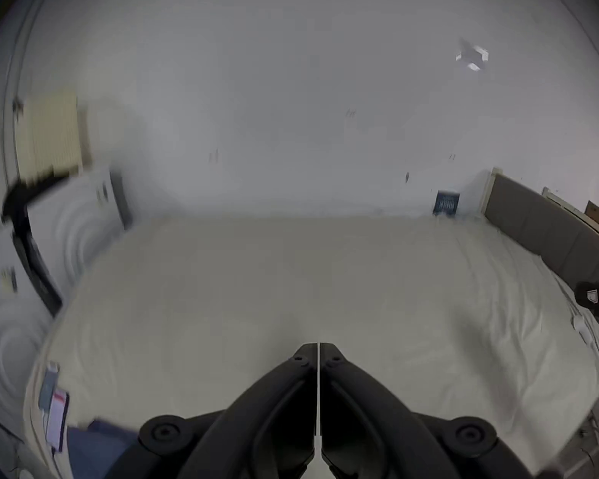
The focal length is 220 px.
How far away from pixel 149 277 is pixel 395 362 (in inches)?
31.87

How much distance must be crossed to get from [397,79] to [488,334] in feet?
3.590

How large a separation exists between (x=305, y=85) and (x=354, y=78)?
0.222m

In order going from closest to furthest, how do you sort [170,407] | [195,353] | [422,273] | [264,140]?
[170,407] → [195,353] → [422,273] → [264,140]

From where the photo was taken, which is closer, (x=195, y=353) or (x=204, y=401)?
(x=204, y=401)

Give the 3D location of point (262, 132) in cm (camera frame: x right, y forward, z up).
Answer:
(-17.4, 90.5, 48.3)

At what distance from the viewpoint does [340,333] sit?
45.7 centimetres

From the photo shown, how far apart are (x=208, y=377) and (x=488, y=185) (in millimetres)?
1558

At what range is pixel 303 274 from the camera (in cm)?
66.9

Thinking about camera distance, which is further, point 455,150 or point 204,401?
point 455,150

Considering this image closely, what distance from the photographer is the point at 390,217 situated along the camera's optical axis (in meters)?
1.050

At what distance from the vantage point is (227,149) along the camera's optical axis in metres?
0.931

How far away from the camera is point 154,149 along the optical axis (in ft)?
2.951

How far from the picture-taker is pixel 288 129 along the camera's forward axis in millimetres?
903

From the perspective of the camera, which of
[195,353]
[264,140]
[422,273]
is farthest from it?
[264,140]

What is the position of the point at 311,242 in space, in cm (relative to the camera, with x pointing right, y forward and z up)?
(4.7, 84.3, -1.0)

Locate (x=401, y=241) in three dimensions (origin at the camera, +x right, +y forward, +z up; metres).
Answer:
(0.415, 0.822, -0.003)

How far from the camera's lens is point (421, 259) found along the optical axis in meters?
0.702

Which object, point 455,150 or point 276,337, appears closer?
point 276,337

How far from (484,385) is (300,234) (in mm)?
806

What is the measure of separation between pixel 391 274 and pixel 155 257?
912 mm

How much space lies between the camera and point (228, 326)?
487mm

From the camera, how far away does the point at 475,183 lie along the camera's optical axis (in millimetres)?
1002
